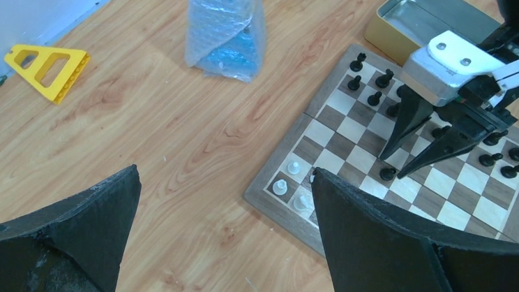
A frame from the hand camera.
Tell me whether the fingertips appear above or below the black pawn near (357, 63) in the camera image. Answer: Below.
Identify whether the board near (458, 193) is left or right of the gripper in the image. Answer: Right.
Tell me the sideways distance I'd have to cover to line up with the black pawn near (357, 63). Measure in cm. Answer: Right by 18.5 centimetres.
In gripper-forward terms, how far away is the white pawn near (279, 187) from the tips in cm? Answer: Around 10.8 centimetres.
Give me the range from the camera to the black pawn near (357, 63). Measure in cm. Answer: Around 43.0 centimetres.
